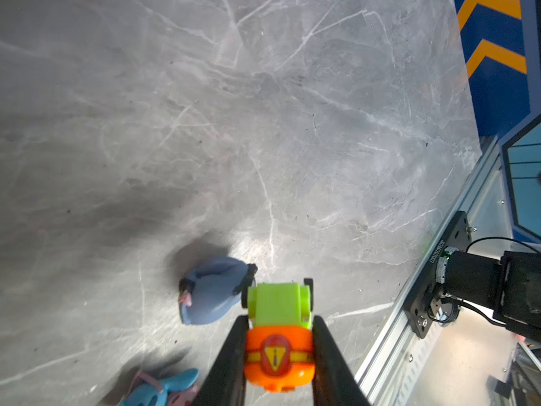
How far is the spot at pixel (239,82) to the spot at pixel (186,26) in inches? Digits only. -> 1.7
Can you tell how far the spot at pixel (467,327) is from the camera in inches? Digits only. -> 16.6
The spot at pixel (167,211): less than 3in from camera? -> No.
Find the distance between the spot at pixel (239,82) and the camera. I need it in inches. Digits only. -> 6.5
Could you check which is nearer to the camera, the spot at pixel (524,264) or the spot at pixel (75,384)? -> spot at pixel (75,384)
